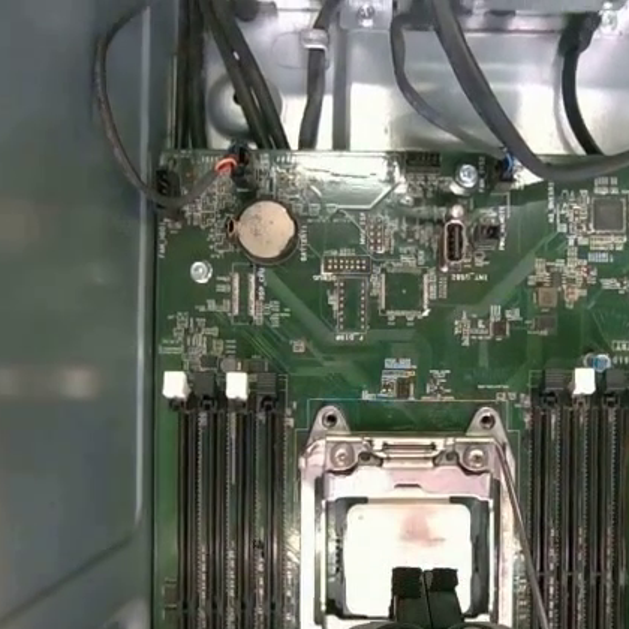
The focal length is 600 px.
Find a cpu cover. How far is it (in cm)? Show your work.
Position in the image: (403, 481)
Edges: (301, 524), (512, 524)
Span in the image = 512 - 301 = 211 px
Actual span ~ 7.5 cm
Distance = focal length * actual span / span in the image = 600 * 7.5 / 211 = 21.3 cm
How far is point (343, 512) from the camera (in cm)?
20.7
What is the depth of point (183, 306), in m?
0.211
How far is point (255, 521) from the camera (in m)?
0.209
